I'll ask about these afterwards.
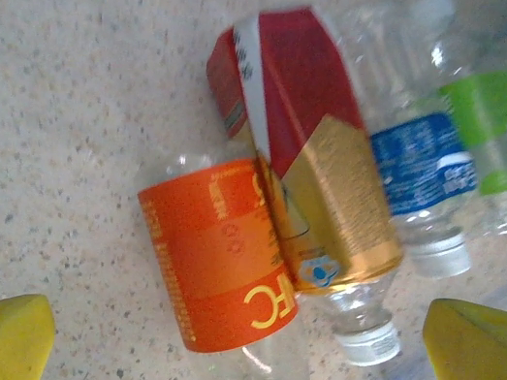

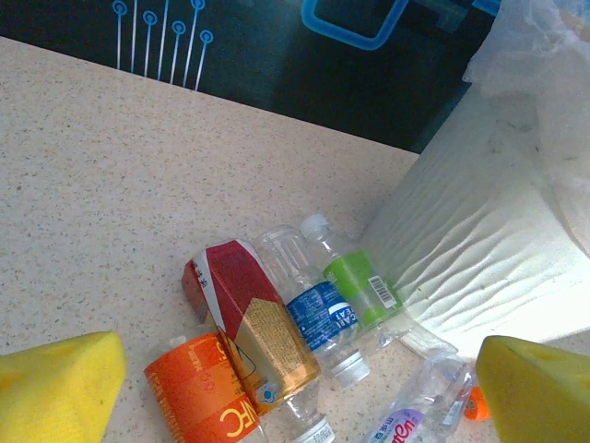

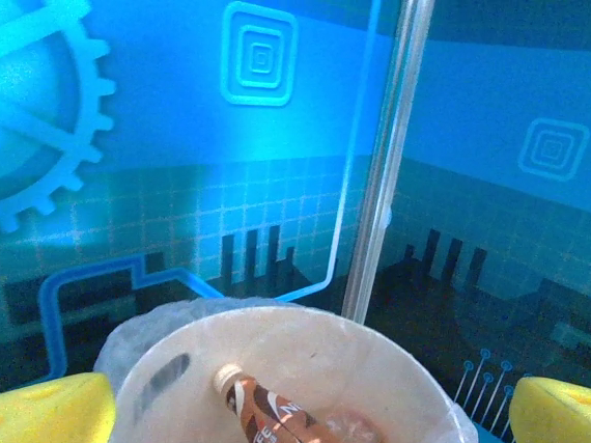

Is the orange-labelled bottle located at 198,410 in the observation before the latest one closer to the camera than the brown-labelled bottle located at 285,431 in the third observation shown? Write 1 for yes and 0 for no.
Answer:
1
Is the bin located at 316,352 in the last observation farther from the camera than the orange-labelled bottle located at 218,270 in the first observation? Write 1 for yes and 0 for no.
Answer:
1
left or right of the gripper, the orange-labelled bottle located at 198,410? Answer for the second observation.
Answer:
left
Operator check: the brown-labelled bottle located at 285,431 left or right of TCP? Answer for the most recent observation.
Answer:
left
